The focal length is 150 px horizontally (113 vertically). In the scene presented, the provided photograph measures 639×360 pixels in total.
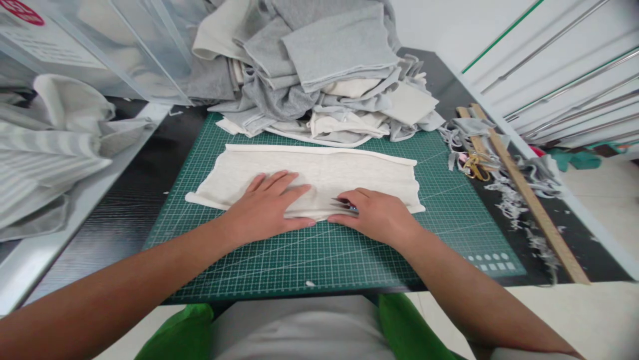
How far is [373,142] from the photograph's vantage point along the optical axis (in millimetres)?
383

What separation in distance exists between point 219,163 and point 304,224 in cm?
21.3

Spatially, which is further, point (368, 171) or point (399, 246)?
point (368, 171)

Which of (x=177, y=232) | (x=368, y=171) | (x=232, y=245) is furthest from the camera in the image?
(x=368, y=171)

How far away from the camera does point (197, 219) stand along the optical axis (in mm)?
242

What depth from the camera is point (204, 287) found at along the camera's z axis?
0.200 m

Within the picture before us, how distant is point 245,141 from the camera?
331mm

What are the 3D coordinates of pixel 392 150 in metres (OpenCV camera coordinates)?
(0.187, -0.091, 0.378)

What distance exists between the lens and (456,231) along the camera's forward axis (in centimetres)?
29.1

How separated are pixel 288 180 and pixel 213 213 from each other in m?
0.140

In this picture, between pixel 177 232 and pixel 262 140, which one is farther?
pixel 262 140

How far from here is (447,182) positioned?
0.351 metres

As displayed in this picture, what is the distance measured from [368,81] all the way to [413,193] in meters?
0.310

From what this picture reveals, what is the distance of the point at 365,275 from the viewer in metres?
0.231

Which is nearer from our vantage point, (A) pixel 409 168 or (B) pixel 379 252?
(B) pixel 379 252

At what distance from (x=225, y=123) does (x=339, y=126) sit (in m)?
0.254

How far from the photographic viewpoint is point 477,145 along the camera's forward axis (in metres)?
0.424

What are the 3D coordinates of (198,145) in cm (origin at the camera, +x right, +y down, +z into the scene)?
(-23.8, -8.9, 30.9)

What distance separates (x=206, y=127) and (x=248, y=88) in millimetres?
144

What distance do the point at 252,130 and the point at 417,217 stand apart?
401 mm

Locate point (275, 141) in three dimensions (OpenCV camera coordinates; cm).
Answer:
(-9.1, -10.9, 34.3)

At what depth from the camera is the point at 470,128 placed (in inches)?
16.96

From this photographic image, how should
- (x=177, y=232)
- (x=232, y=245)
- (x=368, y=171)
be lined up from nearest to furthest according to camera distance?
(x=232, y=245)
(x=177, y=232)
(x=368, y=171)
